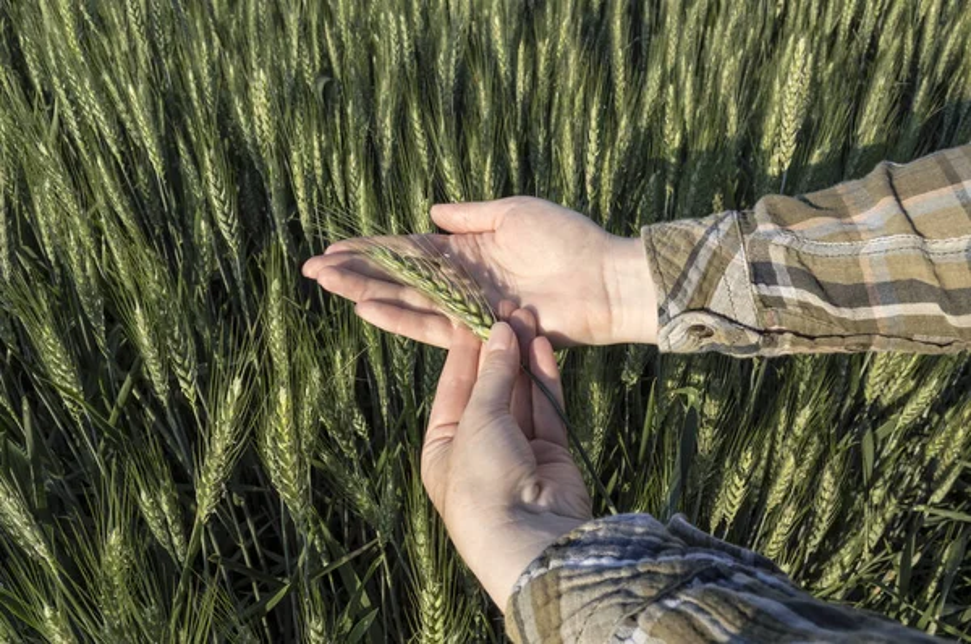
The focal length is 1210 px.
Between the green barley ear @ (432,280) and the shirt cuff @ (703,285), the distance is 15.7 cm.
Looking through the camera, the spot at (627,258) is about 72.7 cm away.
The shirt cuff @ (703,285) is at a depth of 69.7 cm.
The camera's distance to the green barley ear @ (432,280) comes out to 67.0 cm.
